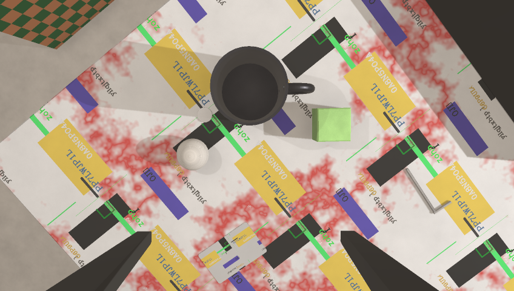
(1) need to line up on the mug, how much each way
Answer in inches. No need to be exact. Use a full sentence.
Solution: The in-plane displacement between the gripper axis and the mug amounts to 0 inches to the right and 4 inches up.
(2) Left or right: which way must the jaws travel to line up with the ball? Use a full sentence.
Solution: Compared with the jaws, the ball is off to the left.
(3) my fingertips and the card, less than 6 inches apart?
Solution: No
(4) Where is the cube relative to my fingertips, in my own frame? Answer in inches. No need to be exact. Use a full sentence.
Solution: For the tool tip to get to the cube, move it 4 inches to the right, 1 inch up and 12 inches forward.
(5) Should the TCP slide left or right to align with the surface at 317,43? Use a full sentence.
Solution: In the photo, the surface at 317,43 is found to the right of the gripper.
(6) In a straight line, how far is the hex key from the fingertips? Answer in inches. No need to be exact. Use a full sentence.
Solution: From the fingertips, the distance to the hex key comes to 17 inches.
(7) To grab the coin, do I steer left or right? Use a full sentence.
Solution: To center on the coin, the arm must translate left.
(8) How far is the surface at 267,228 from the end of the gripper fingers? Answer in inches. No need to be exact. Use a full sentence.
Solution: Measured at the fingertips, my distance to the surface at 267,228 is 14 inches.
